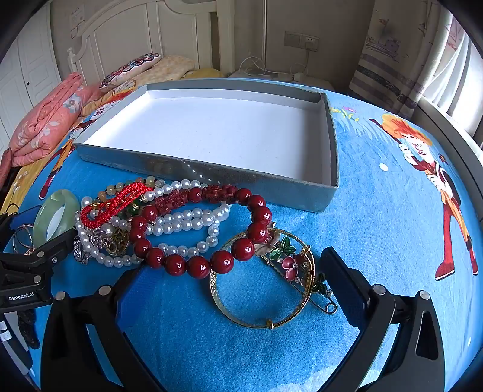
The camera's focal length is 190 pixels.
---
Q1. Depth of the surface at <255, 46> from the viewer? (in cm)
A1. Somewhere near 72.2 cm.

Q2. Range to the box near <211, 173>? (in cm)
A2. Close to 12.8 cm.

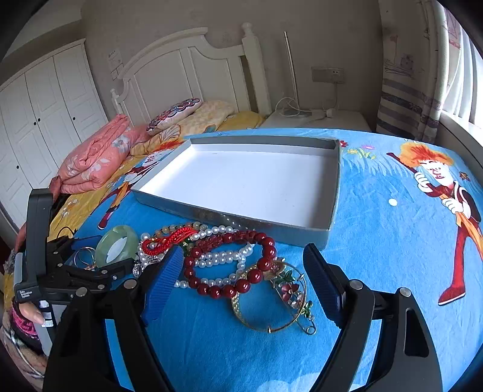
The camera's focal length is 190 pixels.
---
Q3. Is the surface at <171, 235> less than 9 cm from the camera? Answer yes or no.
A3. No

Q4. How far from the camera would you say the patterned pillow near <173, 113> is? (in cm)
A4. The camera is 88.5 cm from the patterned pillow near <173, 113>.

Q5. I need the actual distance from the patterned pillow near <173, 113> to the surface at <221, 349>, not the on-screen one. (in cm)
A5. Best guess: 103.6 cm.

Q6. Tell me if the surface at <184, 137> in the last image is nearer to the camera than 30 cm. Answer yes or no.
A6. No

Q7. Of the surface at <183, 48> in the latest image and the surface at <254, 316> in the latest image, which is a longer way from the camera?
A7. The surface at <183, 48> in the latest image is farther.

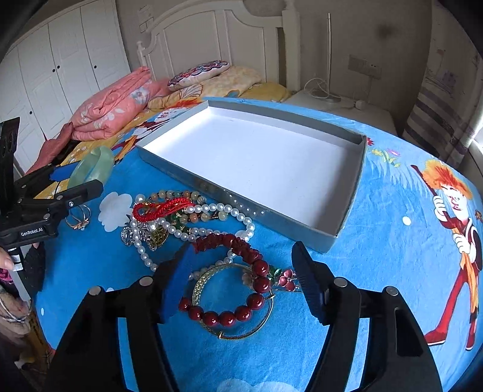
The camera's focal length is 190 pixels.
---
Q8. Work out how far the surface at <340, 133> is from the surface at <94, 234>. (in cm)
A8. About 35.9 cm.

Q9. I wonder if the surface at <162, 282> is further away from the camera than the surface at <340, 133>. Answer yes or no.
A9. No

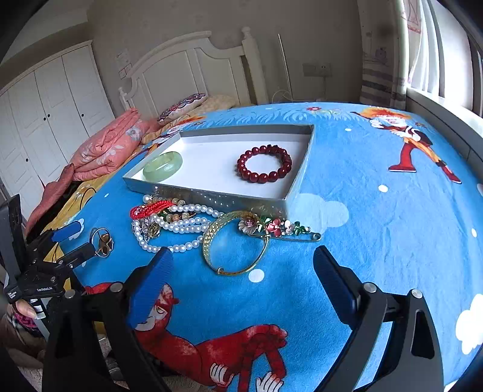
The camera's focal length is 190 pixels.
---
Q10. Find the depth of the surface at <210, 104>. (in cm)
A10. About 105.6 cm from the camera.

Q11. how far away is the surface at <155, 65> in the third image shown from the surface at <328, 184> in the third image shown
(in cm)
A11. Estimated: 186.3 cm.

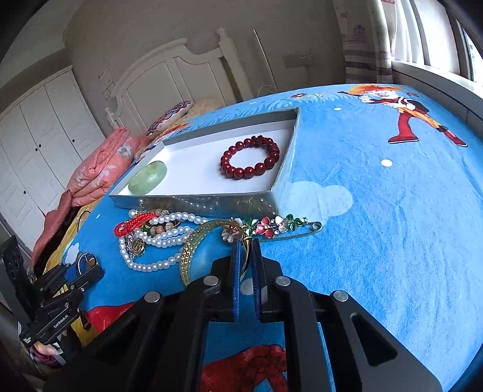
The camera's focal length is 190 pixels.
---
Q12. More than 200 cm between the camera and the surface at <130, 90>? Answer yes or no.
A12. No

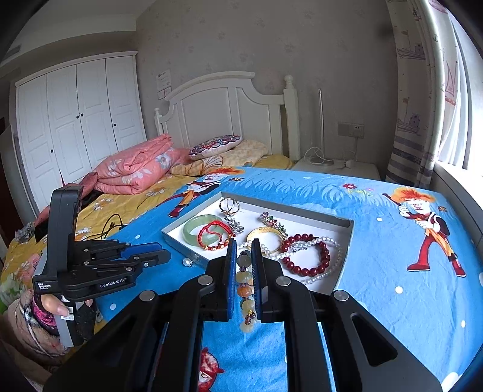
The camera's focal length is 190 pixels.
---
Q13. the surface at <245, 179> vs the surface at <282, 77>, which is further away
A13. It would be the surface at <282, 77>.

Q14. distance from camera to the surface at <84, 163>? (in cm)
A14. The surface at <84, 163> sits about 152.2 cm away.

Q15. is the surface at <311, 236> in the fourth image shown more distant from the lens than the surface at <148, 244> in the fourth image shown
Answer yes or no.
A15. No

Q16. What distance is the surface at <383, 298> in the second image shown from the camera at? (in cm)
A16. About 6.1 cm.

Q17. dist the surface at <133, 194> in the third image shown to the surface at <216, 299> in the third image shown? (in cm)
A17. Somewhere around 17.8 cm.

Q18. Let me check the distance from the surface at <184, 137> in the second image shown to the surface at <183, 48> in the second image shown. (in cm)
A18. It's about 91.1 cm.

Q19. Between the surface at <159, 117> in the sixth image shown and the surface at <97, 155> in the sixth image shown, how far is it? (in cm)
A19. Approximately 87.7 cm.

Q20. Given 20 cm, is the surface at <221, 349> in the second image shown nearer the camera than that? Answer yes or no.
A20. Yes

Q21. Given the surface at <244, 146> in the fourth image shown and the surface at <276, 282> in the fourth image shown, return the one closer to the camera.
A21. It looks like the surface at <276, 282> in the fourth image shown is nearer.

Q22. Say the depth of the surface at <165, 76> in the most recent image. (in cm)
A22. The depth is 155.1 cm.

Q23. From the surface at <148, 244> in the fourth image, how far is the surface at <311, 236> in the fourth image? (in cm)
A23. That's roughly 16.7 cm.

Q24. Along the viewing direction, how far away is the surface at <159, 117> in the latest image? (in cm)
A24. About 179.6 cm from the camera.

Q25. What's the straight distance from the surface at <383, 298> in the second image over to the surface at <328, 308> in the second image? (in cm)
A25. Roughly 3.0 cm in a straight line.

